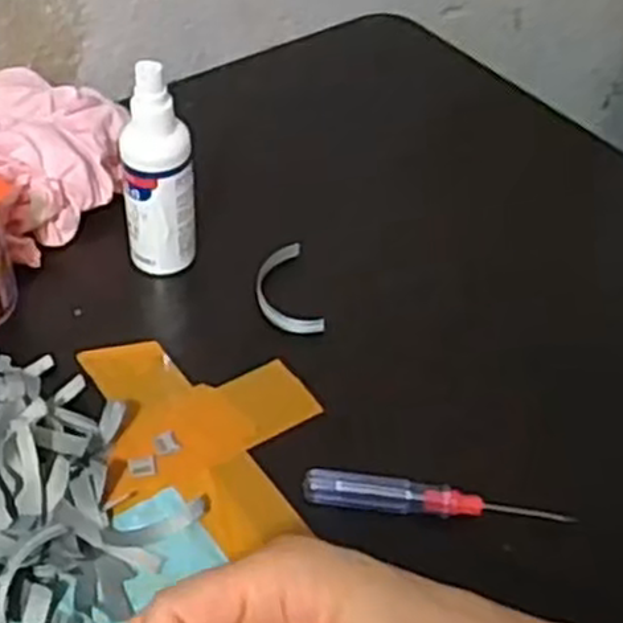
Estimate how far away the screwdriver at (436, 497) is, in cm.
43.3
